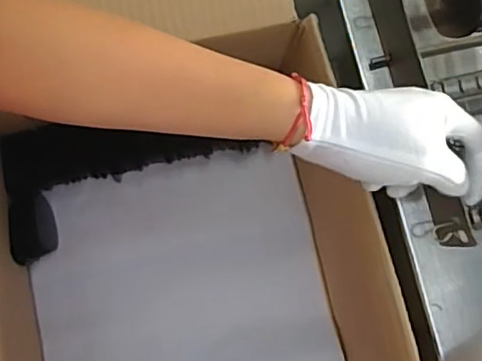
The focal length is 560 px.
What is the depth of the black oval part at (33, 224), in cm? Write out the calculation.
Edges: (29, 194), (29, 265)
Real span ~ 6.6 cm
Span in pixels = 265 - 194 = 71 px
Depth = focal length * real span / span in pixels = 560 * 6.6 / 71 = 52.1 cm
